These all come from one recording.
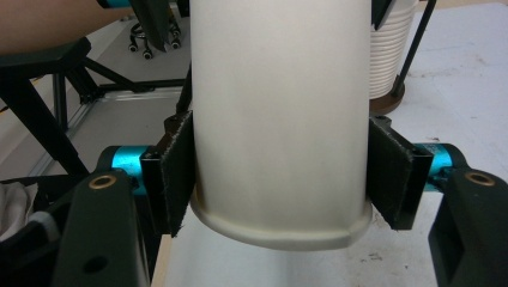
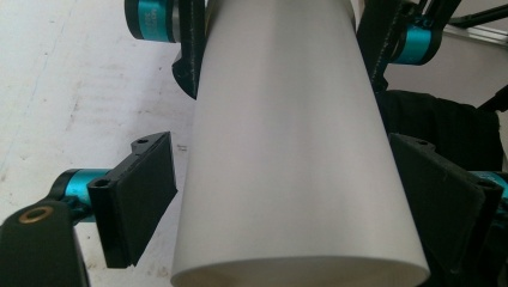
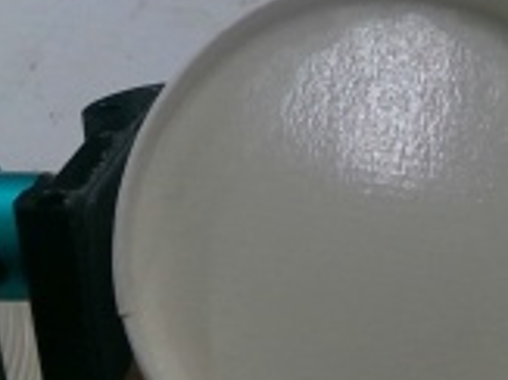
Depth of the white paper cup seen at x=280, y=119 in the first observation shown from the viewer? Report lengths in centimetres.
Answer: 6.5 cm
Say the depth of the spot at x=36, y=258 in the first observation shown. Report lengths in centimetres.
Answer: 5.0 cm
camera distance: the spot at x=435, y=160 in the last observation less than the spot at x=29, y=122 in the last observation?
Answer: yes
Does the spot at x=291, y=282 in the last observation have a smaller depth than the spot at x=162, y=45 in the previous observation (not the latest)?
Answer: yes
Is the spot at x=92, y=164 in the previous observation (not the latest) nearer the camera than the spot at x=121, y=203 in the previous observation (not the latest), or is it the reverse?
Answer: the spot at x=121, y=203 in the previous observation (not the latest)
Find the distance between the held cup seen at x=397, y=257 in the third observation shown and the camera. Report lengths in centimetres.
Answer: 7.6 cm
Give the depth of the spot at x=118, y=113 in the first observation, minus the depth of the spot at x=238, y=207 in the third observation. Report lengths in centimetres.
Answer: 144.8 cm
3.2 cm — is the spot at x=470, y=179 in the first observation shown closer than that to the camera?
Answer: no
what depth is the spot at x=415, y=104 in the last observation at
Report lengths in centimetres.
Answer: 7.9 cm
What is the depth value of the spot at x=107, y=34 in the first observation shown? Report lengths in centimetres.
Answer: 234.8 cm
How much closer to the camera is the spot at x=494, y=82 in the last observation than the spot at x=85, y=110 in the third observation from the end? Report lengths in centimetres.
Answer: 150.5 cm
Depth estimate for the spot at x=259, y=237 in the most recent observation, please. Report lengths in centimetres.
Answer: 7.8 cm
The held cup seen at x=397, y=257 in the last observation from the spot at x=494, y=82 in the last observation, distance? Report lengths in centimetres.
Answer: 2.4 cm
